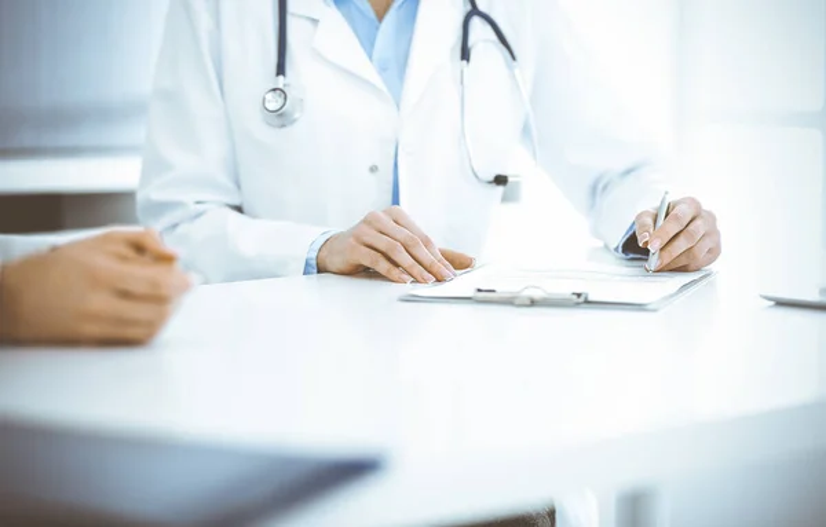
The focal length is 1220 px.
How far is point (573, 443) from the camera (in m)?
0.700
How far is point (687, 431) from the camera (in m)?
0.724
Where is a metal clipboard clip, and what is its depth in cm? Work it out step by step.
Location: (530, 297)
Opposite edges: (474, 295), (587, 299)
Apparent span = sqrt((587 - 474)^2 + (299 - 295)^2) = 113 px
Real span ≈ 9.2 cm
Depth = focal length * real span / apparent span = 1220 * 9.2 / 113 = 99.3 cm
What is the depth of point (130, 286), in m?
0.805
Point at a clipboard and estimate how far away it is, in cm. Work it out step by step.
Location: (565, 288)
Opposite edges: (399, 299), (713, 274)
Apparent span = sqrt((713 - 399)^2 + (299 - 274)^2) = 315 px
Real span ≈ 27.3 cm
Depth = focal length * real span / apparent span = 1220 * 27.3 / 315 = 105.7 cm
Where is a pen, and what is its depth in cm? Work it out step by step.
Location: (655, 227)
Opposite edges: (650, 271), (666, 191)
Apparent span = sqrt((666 - 650)^2 + (271 - 191)^2) = 82 px
Real span ≈ 7.8 cm
Depth = focal length * real span / apparent span = 1220 * 7.8 / 82 = 116.0 cm
